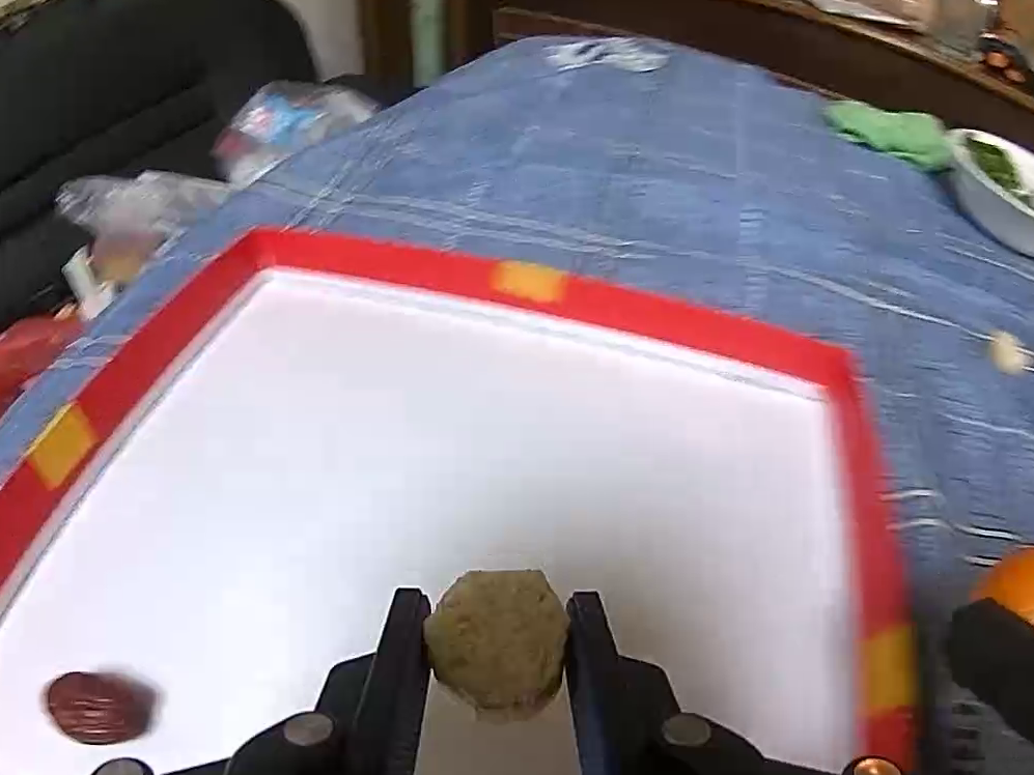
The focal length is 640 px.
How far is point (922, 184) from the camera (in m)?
0.41
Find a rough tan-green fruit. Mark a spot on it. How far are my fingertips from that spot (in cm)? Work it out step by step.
Where the fingertips would meet: pixel (495, 610), depth ≈ 13.1 cm
Rough tan-green fruit: pixel (497, 642), depth ≈ 10.3 cm
Ahead = object depth − fingertip depth = 10.3 − 13.1 = -2.8 cm
Right of the fingertips ≈ 0.0 cm
Down from the fingertips ≈ -0.2 cm
Total distance = √(ahead² + right² + down²) = √((-2.8)² + 0.0² + (-0.2)²) = 2.8 cm
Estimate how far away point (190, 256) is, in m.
0.28
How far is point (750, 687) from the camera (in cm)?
15.5
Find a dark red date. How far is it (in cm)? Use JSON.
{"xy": [103, 708], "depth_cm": 12.6}
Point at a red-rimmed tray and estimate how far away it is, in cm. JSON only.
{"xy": [401, 262], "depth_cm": 25.1}
